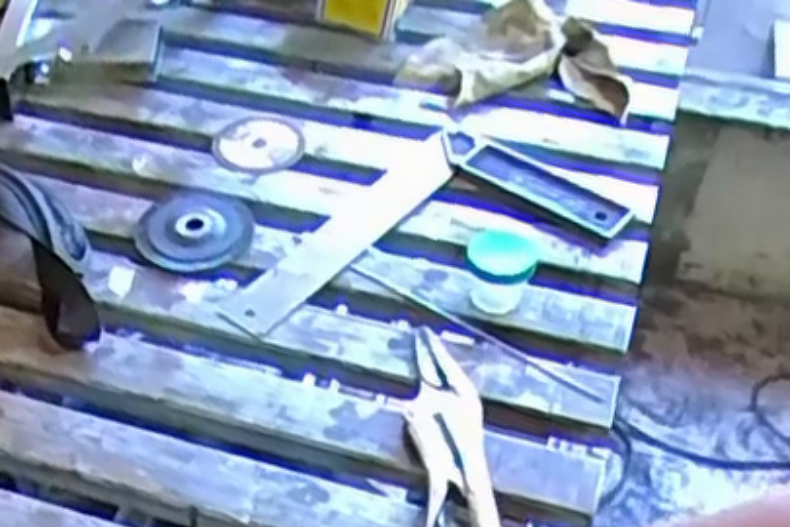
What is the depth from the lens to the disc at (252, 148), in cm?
101.5
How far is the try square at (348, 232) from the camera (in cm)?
90.4
